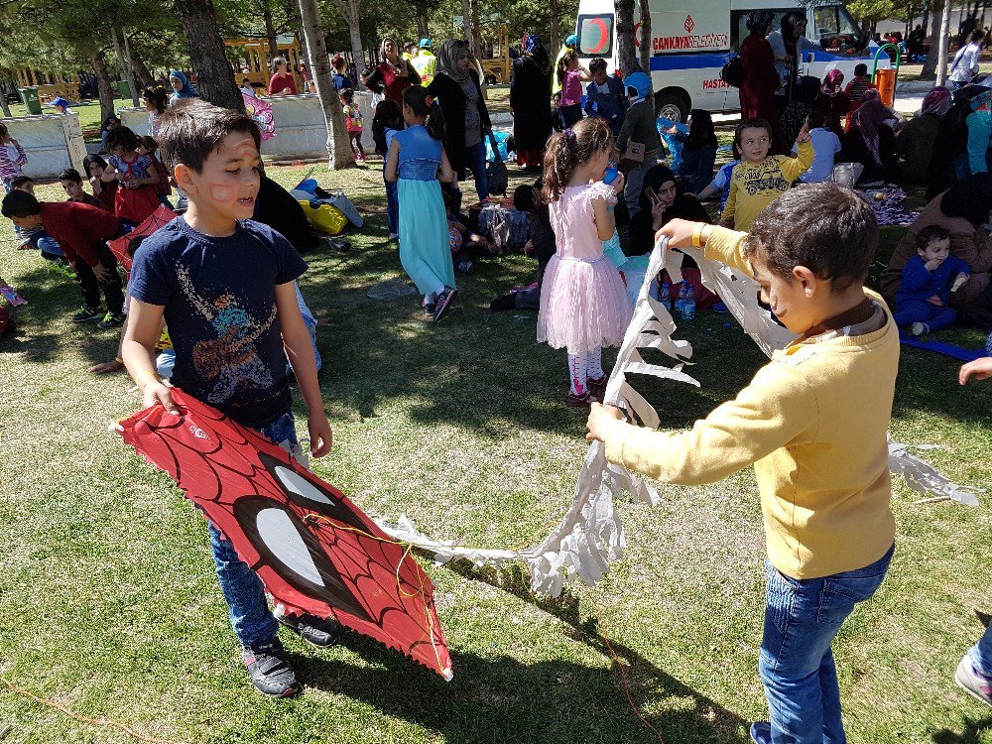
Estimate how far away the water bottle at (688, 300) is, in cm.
581.2
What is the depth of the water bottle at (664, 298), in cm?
584.4
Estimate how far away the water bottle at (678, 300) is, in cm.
586.3
